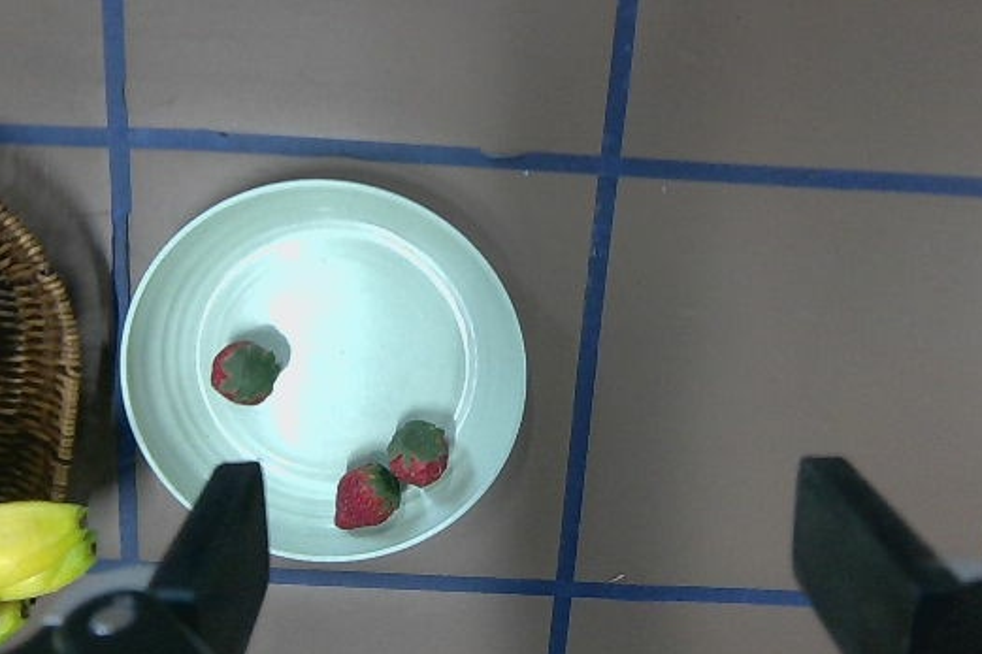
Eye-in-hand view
Ignore everything else; how wide is the strawberry at (368, 490)? Give it in mm.
Around 31 millimetres.
